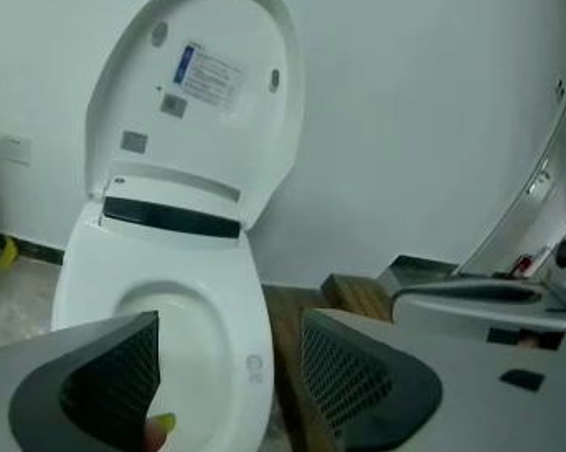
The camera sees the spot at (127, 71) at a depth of 34.6 centimetres.
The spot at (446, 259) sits 161.2 centimetres from the camera.
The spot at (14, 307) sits 49.2 centimetres from the camera.
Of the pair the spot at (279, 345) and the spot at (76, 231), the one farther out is the spot at (279, 345).
